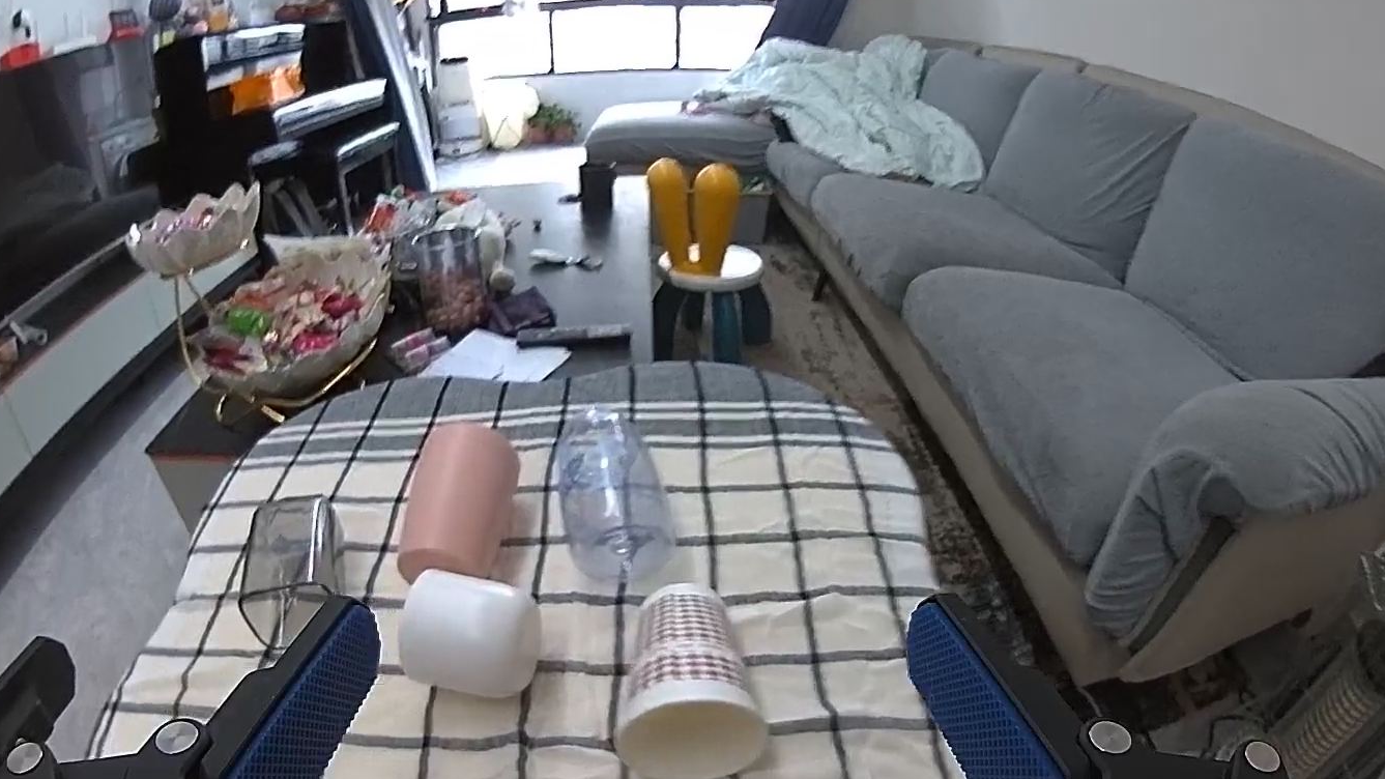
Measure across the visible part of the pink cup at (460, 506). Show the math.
True size ≈ 7.0 cm
Endpoints: (408, 498), (511, 515)
Apparent size = √((511 − 408)² + (515 − 498)²) = 104 px
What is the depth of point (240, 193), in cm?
70.0
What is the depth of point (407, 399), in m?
0.594
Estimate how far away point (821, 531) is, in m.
0.442
